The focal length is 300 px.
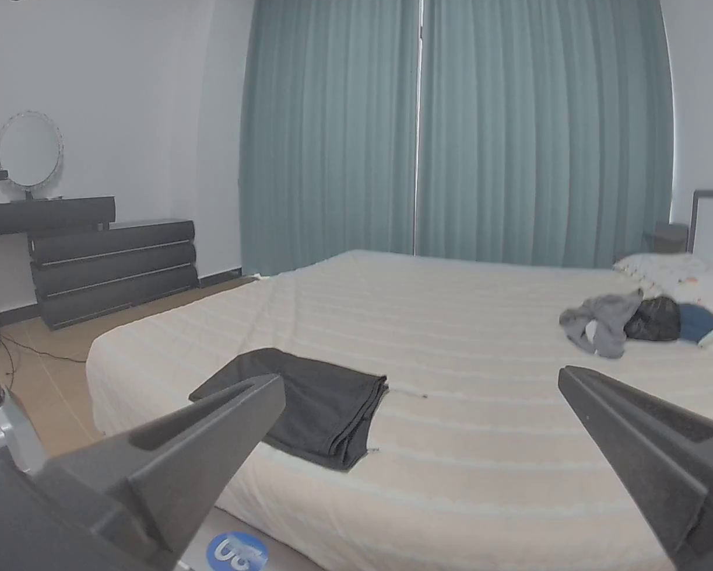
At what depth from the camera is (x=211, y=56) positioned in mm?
1939

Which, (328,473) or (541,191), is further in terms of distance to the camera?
(541,191)

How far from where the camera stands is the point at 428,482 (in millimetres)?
366

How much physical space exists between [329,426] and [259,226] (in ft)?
7.797

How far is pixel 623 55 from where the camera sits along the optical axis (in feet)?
3.379

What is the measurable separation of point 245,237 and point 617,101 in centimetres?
304.6

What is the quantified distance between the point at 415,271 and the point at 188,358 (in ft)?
3.288

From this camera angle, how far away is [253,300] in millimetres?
1005

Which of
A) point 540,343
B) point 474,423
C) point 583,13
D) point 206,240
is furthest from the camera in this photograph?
point 206,240

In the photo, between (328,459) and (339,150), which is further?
(339,150)

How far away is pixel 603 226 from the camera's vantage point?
1.438 meters

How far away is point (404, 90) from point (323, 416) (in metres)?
1.970

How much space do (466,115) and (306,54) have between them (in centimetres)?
139.7

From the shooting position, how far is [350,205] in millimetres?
2138

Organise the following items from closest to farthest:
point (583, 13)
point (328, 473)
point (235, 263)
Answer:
point (328, 473), point (583, 13), point (235, 263)

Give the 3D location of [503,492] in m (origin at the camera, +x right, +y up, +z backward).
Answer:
(0.173, -0.274, -0.329)

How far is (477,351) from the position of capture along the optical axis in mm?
674

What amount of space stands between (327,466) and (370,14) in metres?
2.515

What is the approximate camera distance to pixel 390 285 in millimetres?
1188

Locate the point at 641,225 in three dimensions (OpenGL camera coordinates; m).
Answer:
(1.736, 0.298, -1.328)

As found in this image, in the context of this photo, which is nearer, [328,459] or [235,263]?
[328,459]

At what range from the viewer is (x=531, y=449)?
0.386m

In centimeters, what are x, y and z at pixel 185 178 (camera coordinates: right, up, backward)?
(-141.6, 79.4, -224.5)
